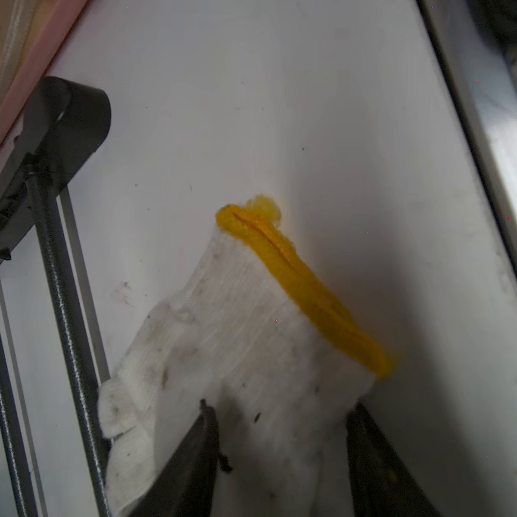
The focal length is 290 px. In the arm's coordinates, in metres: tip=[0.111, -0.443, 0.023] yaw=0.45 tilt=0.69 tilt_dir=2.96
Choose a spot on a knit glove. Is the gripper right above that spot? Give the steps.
Knit glove: at (248, 322)
Where the gripper would land: (300, 396)
Error right in the picture ≈ -0.016 m
Error up in the picture ≈ 0.026 m
Picture right, in the arm's axes = (cos(yaw), sin(yaw)) = (cos(0.45), sin(0.45)) = (0.900, 0.435)
Picture up, in the arm's axes = (-sin(yaw), cos(yaw)) = (-0.435, 0.900)
Move = error right * picture right + error up * picture up = -0.016 * (0.900, 0.435) + 0.026 * (-0.435, 0.900) = (-0.026, 0.016) m
Target = tip + move = (0.111, -0.443) + (-0.026, 0.016) = (0.085, -0.427) m
Distance to move = sqrt((-0.026)^2 + 0.016^2) = 0.031 m
Lined up (within 0.02 m)? 0.031 >= 0.02, so no
